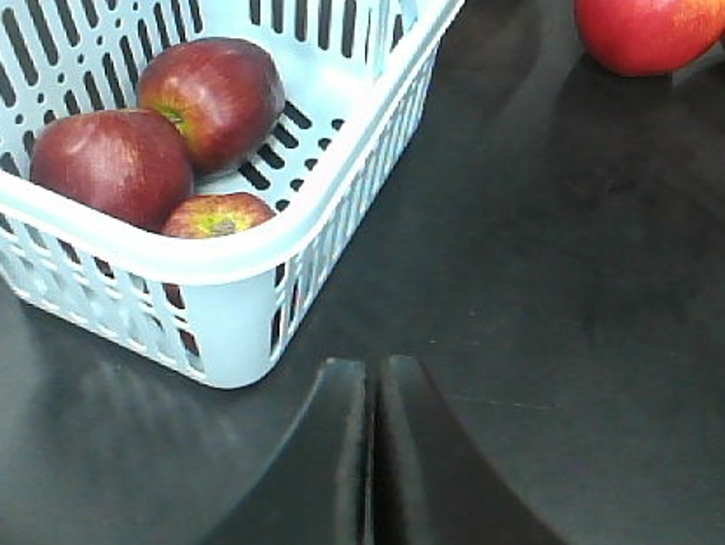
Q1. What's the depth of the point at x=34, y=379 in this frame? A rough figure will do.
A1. Around 43 centimeters.

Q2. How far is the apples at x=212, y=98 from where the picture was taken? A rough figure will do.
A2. Around 45 centimeters.

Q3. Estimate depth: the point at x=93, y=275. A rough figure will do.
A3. Around 35 centimeters.

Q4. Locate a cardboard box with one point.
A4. Not in view.

